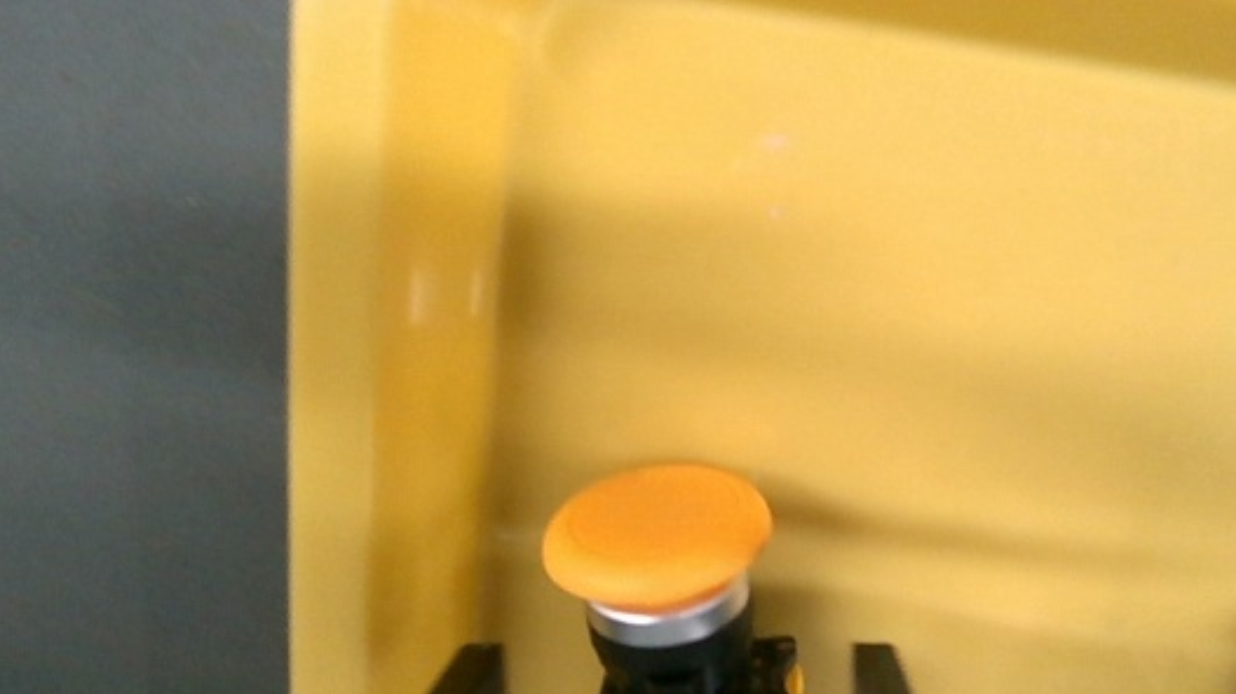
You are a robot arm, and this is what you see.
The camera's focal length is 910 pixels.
To bring the shallow yellow plastic tray at x=958, y=181 to the horizontal middle of the image, push it to the left.
Since the shallow yellow plastic tray at x=958, y=181 won't move, the orange-yellow cap at x=655, y=538 must go to the right in the image to meet it.
In image terms, the vertical direction the orange-yellow cap at x=655, y=538 must move to reach the shallow yellow plastic tray at x=958, y=181 is up.
